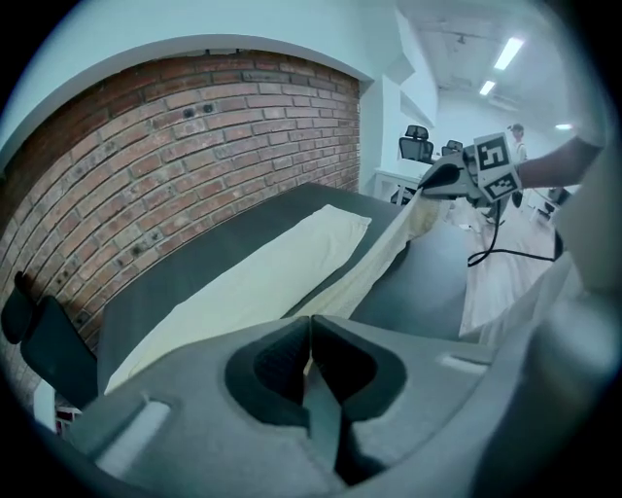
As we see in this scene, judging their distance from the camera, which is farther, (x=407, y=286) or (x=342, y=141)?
(x=342, y=141)

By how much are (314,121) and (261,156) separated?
1.259ft

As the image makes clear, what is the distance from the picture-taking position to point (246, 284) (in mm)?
319

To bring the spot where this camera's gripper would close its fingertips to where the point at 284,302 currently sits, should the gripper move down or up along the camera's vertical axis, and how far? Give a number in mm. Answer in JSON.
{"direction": "down", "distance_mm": 60}

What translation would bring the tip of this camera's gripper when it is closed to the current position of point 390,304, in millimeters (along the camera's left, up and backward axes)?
(-144, -60, -138)

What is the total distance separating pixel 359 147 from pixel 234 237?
1.165 meters

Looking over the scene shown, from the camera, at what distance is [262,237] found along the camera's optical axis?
45.9 centimetres

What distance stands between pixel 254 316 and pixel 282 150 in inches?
27.70

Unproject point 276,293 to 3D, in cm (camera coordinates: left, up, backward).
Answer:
(7.1, -10.1, -29.6)

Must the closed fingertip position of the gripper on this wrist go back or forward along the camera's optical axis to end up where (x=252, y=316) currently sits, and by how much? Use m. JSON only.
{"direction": "forward", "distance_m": 0.148}

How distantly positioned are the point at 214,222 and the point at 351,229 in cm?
54.0

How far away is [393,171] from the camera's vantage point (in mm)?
907

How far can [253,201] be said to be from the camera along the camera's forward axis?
2.107 ft

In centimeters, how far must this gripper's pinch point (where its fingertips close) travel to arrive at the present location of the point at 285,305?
18.4

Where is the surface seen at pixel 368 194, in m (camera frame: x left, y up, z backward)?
(-0.524, 0.460, -1.227)

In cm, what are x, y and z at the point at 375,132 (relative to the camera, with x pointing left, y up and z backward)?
(-49.0, 84.6, -89.0)

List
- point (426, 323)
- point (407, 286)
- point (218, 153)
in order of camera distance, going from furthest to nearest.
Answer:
1. point (218, 153)
2. point (407, 286)
3. point (426, 323)

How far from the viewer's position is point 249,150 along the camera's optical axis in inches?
20.71

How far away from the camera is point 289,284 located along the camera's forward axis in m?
0.311

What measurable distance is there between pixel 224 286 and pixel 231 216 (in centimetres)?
38.4

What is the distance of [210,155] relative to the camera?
0.430m

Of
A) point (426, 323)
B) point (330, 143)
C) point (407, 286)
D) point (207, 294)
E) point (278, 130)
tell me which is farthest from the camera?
point (330, 143)

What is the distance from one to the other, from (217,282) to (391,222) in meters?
0.549

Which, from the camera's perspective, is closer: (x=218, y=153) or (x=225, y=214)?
(x=218, y=153)

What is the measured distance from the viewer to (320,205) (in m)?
0.582

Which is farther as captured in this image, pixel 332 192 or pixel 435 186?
pixel 332 192

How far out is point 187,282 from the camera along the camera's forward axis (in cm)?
34.0
